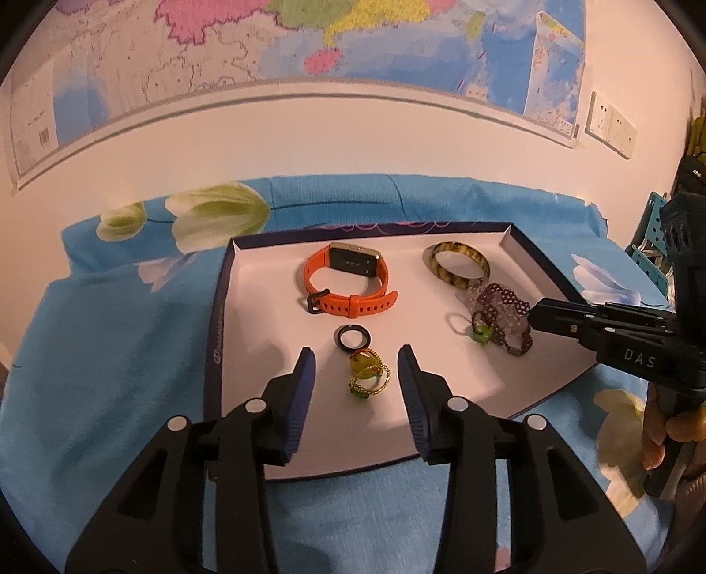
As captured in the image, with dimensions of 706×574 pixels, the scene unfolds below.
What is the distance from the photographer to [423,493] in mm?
109

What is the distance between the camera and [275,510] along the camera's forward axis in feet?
0.320

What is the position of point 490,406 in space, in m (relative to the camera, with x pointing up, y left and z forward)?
(-0.079, -0.087, 0.147)

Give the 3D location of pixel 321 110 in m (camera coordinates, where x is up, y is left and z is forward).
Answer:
(0.183, 0.035, 0.241)

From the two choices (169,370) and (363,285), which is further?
(363,285)

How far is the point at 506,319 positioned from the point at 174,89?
0.384m

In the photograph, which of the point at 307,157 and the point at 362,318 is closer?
the point at 362,318

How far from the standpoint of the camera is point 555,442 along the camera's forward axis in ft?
0.172

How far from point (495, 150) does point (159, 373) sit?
44.2 cm

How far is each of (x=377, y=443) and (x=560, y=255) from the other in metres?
0.333

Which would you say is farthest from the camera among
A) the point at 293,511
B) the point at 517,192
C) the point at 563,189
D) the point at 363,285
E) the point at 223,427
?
the point at 563,189

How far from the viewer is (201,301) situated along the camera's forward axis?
0.631ft

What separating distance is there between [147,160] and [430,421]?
1.149 ft

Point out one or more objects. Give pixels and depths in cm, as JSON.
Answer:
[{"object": "tray", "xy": [247, 283], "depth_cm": 21.1}]

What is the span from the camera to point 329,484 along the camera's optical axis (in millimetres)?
112

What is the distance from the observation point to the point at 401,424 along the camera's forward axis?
0.140 metres

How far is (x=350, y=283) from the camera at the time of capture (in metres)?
0.221

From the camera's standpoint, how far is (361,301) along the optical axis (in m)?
0.187
